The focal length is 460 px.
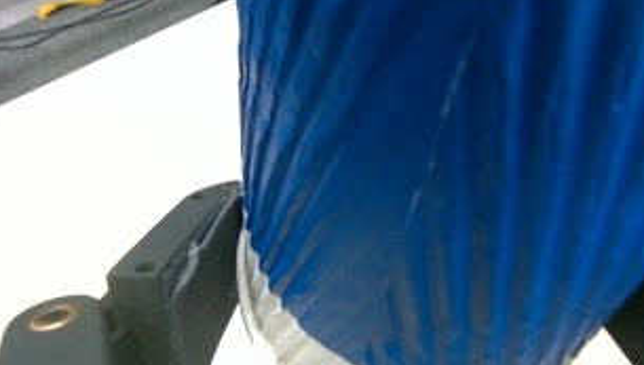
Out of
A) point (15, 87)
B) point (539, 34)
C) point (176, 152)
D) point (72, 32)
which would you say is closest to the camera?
point (539, 34)

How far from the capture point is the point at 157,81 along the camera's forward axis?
1.461 ft

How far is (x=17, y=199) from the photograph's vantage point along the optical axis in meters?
0.361

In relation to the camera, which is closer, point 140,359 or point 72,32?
point 140,359

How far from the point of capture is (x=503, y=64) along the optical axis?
0.041 m

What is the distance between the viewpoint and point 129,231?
0.350m

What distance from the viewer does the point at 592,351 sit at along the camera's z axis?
1.009 feet

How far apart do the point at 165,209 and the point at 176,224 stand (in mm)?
294

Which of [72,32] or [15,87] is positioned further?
[72,32]

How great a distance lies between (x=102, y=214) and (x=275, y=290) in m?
0.319

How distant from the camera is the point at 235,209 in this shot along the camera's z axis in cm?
9.1

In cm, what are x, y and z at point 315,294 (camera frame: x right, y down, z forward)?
(-0.1, 1.7, 7.1)

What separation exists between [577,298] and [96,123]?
0.423 m

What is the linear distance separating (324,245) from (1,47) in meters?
1.698

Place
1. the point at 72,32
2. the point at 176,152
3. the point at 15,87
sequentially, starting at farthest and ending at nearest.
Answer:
the point at 72,32
the point at 15,87
the point at 176,152

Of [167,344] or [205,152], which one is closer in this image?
[167,344]

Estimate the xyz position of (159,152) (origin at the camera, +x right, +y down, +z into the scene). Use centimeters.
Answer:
(-13.4, -2.5, 39.5)

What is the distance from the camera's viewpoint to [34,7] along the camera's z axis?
1.562 meters

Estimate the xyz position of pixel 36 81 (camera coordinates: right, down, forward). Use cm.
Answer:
(-79.0, -28.3, 134.4)

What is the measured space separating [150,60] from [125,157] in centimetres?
12.2

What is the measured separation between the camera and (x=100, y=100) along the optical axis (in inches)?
16.77

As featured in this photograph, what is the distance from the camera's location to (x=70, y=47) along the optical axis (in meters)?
1.446

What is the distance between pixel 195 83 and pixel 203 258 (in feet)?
1.305
